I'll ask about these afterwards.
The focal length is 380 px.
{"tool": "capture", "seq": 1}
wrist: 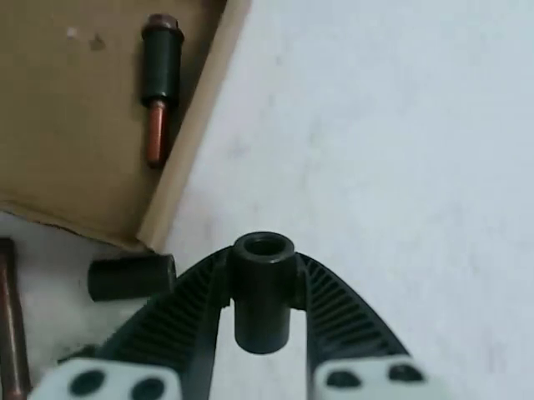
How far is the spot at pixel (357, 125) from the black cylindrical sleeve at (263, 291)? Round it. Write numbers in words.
twelve centimetres
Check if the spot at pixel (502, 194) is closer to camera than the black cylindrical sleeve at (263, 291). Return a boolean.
false
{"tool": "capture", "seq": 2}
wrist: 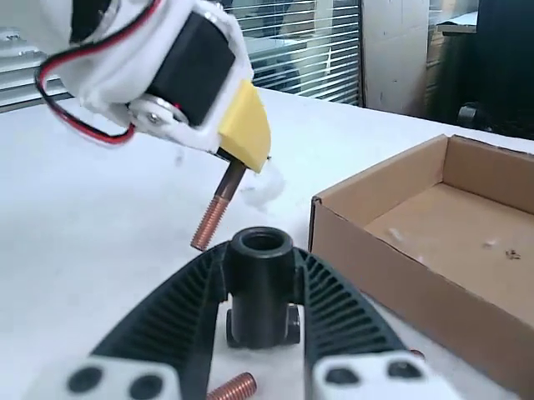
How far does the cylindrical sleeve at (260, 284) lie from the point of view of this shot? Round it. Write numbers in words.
eleven centimetres
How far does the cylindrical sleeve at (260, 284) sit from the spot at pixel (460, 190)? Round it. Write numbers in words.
twenty-three centimetres
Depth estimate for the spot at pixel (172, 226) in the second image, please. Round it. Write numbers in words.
twenty-eight centimetres
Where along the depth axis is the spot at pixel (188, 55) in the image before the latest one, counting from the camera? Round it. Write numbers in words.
nineteen centimetres
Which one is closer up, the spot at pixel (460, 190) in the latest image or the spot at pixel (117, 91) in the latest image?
the spot at pixel (117, 91) in the latest image
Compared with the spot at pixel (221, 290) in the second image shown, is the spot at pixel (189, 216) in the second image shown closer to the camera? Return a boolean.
false
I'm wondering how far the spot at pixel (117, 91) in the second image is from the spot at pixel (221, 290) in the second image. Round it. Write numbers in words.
seven centimetres
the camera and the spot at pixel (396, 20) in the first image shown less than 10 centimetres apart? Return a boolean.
false
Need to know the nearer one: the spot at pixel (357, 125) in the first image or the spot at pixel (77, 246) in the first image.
the spot at pixel (77, 246) in the first image
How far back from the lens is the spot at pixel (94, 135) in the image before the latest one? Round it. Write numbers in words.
eighteen centimetres
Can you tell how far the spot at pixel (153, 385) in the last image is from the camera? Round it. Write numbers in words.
seven centimetres
